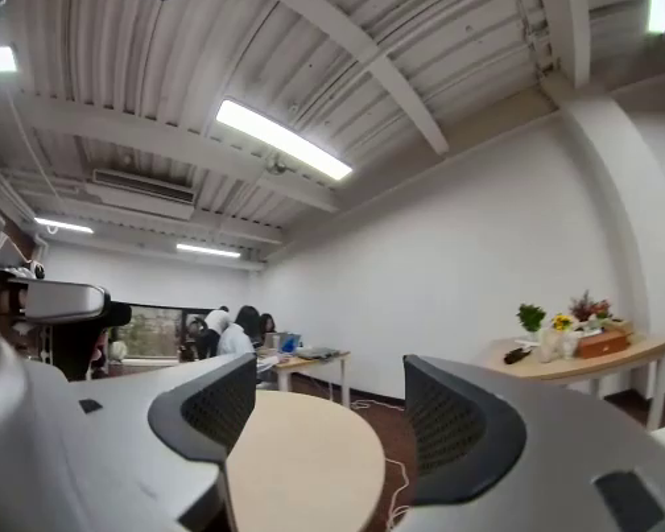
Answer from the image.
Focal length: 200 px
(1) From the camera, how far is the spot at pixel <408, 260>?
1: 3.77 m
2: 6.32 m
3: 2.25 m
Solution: 3: 2.25 m
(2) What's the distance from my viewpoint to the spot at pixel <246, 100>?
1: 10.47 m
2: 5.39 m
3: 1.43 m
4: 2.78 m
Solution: 3: 1.43 m
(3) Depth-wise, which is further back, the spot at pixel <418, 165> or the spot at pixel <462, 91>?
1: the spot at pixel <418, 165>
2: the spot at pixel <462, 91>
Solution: 1: the spot at pixel <418, 165>
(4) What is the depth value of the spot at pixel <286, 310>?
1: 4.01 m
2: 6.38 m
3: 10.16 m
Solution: 1: 4.01 m
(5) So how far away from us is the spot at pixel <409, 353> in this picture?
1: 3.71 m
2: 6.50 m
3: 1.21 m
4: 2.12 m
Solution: 4: 2.12 m
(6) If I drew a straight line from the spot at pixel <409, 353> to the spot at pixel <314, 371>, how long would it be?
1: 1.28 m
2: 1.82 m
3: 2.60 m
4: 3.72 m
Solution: 2: 1.82 m
